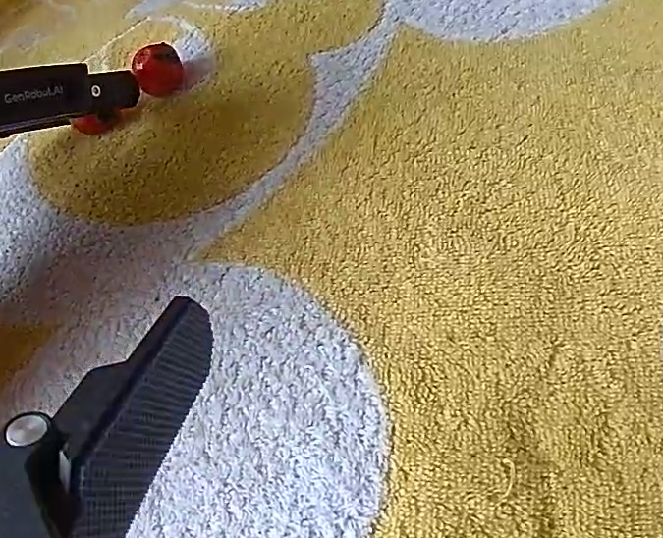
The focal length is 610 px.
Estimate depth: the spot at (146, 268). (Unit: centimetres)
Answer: 22.1cm
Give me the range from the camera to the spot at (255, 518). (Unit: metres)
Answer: 0.150m
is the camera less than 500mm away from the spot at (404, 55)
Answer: yes
